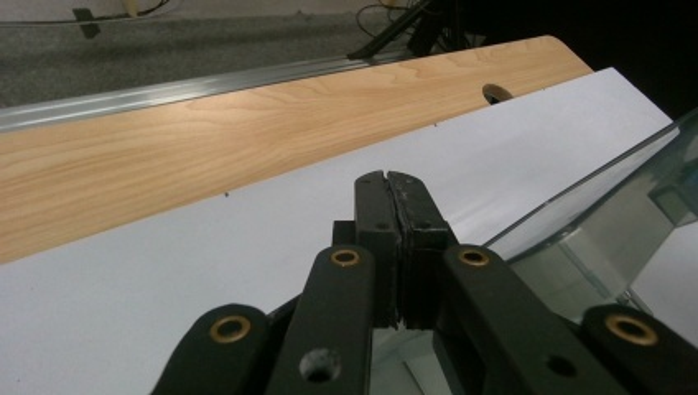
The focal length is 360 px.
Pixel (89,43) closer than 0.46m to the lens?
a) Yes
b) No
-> b
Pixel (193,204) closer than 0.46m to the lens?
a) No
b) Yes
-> b
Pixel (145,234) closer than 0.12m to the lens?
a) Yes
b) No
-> b
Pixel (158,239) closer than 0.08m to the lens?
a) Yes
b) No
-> b
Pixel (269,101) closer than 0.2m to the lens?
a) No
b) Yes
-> a
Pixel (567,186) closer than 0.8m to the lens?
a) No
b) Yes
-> b
